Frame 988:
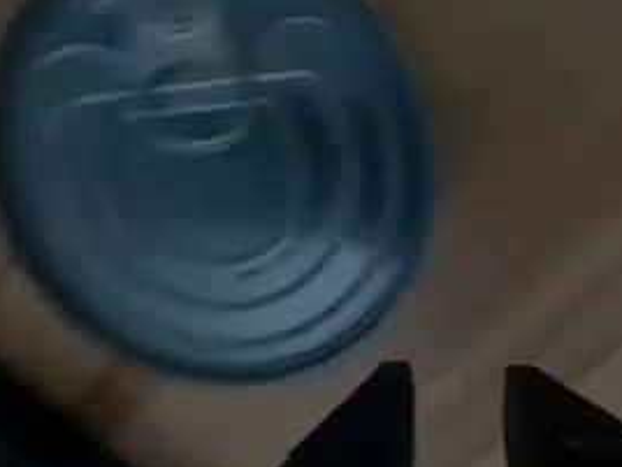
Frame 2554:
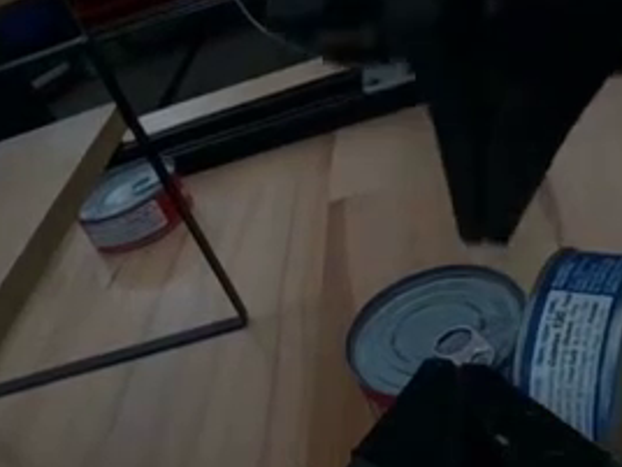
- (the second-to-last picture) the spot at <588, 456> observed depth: 7 centimetres
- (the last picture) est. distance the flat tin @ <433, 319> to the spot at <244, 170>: 32 centimetres
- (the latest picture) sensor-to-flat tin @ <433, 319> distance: 34 centimetres
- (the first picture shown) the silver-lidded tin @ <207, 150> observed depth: 17 centimetres
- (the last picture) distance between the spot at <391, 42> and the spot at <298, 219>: 27 centimetres
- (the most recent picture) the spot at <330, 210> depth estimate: 52 centimetres
